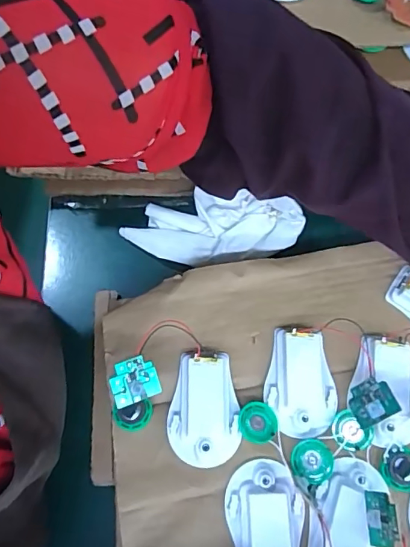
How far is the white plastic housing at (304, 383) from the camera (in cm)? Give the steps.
Endpoints: (300, 328), (300, 439)
Actual size ≈ 8.2 cm
Apparent size = 439 - 328 = 111 px
Focal length ≈ 460 px
Depth = focal length · actual size / apparent size = 460 · 8.2 / 111 = 34.0 cm
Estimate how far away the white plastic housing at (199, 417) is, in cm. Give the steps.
Endpoints: (200, 353), (205, 469)
Actual size ≈ 8.4 cm
Apparent size = √((205 - 200)² + (469 - 353)²) = 116 px
Depth = focal length · actual size / apparent size = 460 · 8.4 / 116 = 33.3 cm
